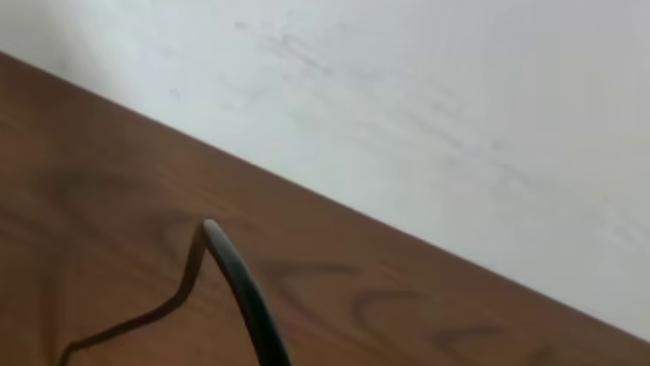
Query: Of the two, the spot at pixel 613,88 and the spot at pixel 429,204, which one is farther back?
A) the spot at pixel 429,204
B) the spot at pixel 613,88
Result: A) the spot at pixel 429,204
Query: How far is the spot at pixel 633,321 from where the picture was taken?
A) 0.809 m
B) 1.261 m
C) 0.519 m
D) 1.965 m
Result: A) 0.809 m
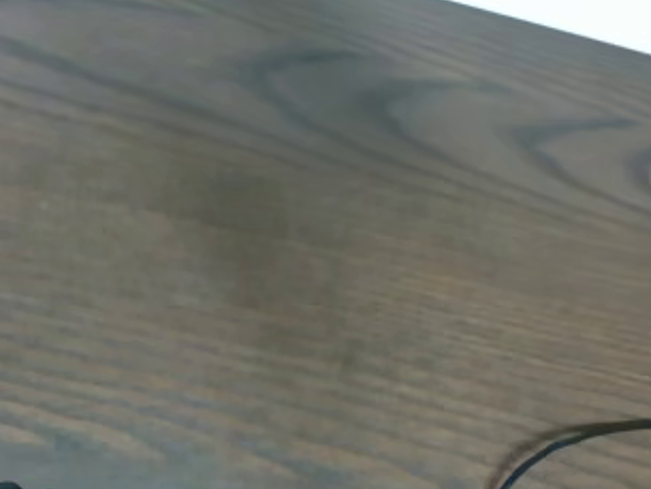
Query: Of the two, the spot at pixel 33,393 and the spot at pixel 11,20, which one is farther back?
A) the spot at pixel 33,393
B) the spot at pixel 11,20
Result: B) the spot at pixel 11,20
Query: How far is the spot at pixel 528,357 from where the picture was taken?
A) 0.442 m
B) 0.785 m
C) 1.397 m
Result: A) 0.442 m
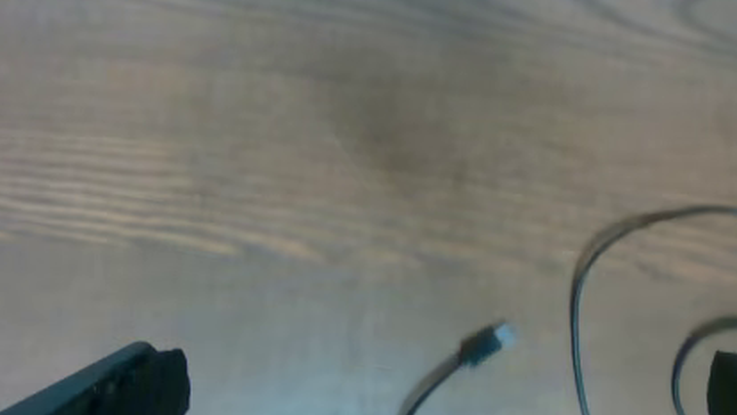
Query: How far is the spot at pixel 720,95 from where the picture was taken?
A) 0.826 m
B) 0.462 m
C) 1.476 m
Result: B) 0.462 m
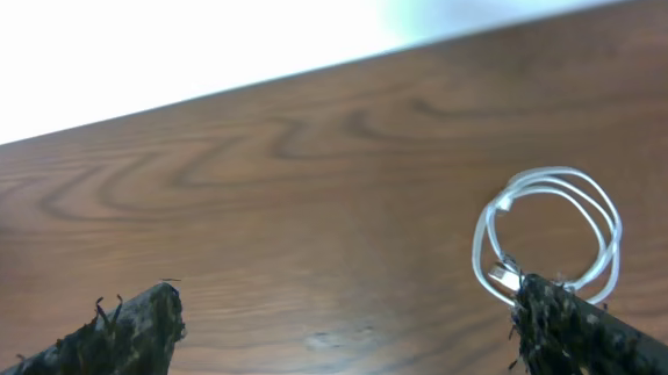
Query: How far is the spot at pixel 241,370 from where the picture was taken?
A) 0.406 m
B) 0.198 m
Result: A) 0.406 m
